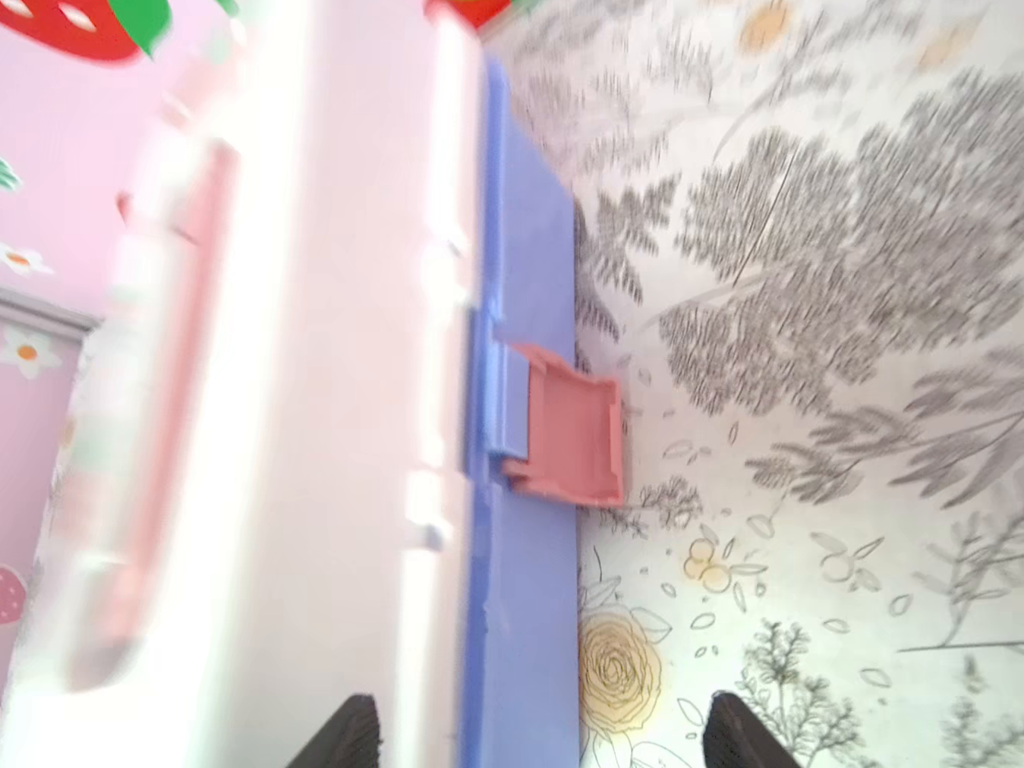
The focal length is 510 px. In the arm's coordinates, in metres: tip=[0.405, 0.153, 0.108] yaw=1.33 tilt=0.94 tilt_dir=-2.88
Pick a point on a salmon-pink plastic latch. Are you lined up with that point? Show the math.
Salmon-pink plastic latch: pixel (573, 467)
Spot straight below the gripper: (698, 674)
Gap right in the image ~ -0.029 m
Gap up in the image ~ 0.065 m
Image right, in the arm's axes = (cos(yaw), sin(yaw)) = (cos(1.33), sin(1.33)) = (0.238, 0.971)
Image up, in the arm's axes = (-sin(yaw), cos(yaw)) = (-0.971, 0.238)
Move = gap right * image right + gap up * image up = -0.029 * (0.238, 0.971) + 0.065 * (-0.971, 0.238) = (-0.070, -0.013) m
Goal = tip + move = (0.405, 0.153) + (-0.070, -0.013) = (0.335, 0.140) m
Distance to move = sqrt((-0.070)**2 + (-0.013)**2) = 0.071 m
Lined up (within 0.02 m)? 0.071 >= 0.02, so no
